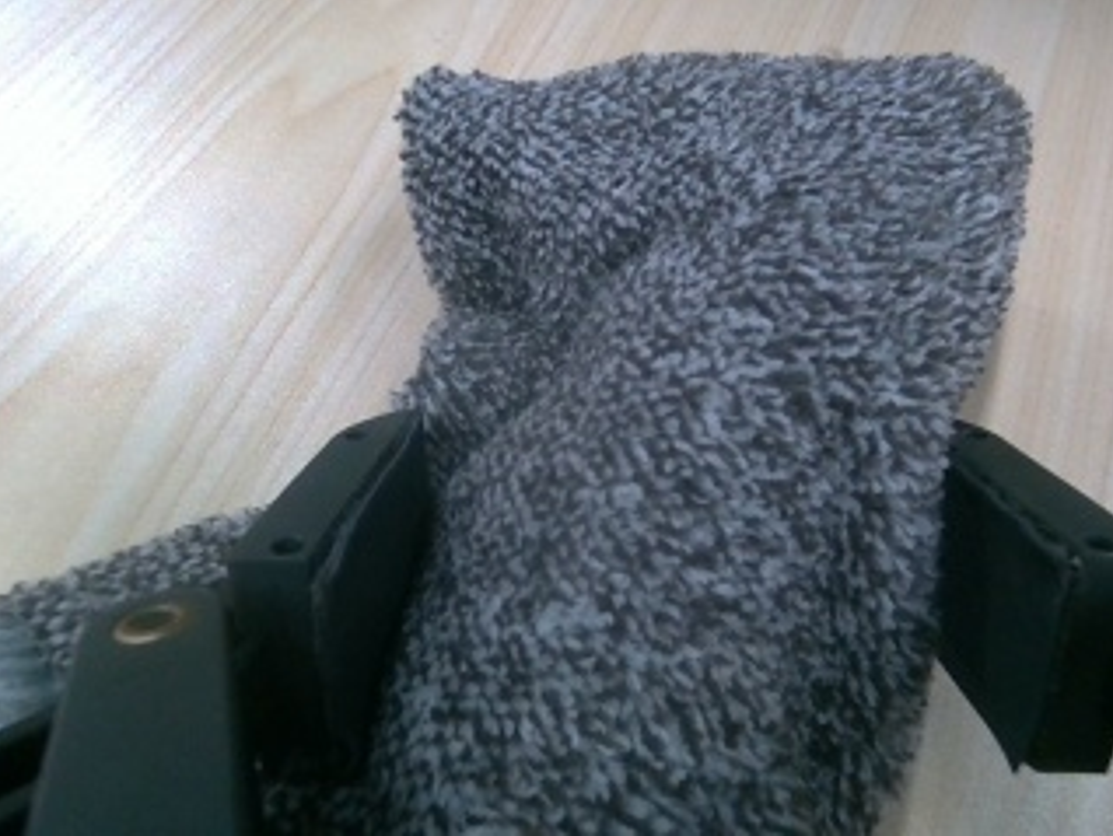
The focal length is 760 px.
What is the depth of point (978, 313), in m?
0.082
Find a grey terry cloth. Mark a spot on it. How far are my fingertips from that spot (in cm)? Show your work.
Where the fingertips would meet: pixel (649, 467), depth: about 11.4 cm
Grey terry cloth: pixel (722, 225), depth: about 8.3 cm
Forward = object depth - fingertip depth = 8.3 - 11.4 = -3.1 cm
Right of the fingertips: about 0.6 cm
Down from the fingertips: about -2.8 cm
Distance = sqrt(forward^2 + right^2 + down^2) = sqrt((-3.1)^2 + 0.6^2 + (-2.8)^2) = 4.2 cm
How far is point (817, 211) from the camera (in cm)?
8.2
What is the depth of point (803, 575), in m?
0.070
